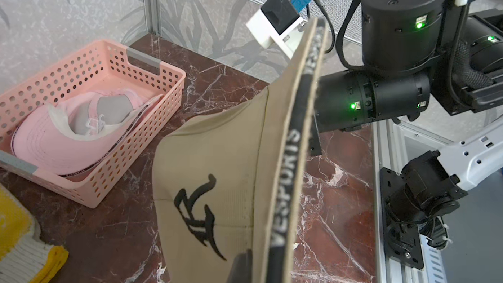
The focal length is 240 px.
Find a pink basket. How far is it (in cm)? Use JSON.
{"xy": [97, 68], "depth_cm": 54.3}
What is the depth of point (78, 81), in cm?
50.7
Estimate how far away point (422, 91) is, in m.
0.221
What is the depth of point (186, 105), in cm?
57.5
